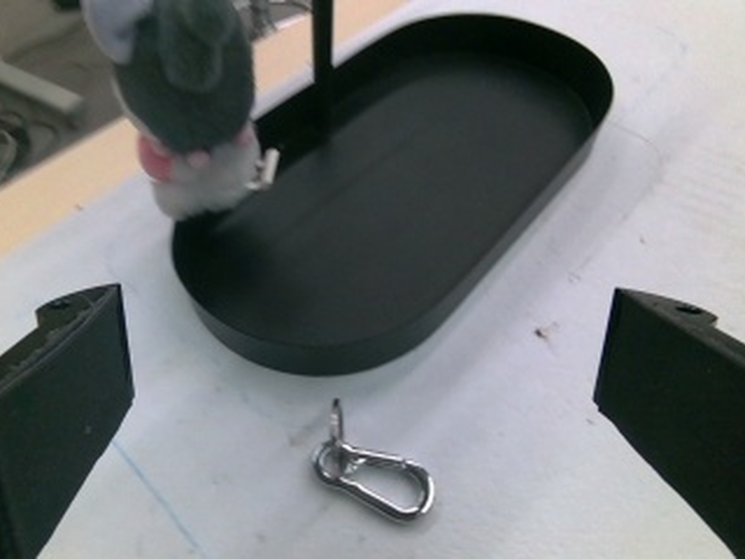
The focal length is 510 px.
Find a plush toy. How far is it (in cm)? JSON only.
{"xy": [173, 40], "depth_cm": 16.5}
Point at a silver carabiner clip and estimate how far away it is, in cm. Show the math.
Position in the image: (338, 460)
Edge pixels: (331, 441), (422, 514)
Size in the image = sqrt((422 - 331)^2 + (514 - 441)^2) = 117 px
Actual size ≈ 4.4 cm
Depth = focal length * actual size / size in the image = 510 * 4.4 / 117 = 19.2 cm
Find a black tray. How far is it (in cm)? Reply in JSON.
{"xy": [434, 136], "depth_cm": 32.2}
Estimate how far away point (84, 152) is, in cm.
36.7
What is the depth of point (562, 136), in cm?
31.5
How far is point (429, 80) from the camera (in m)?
0.356
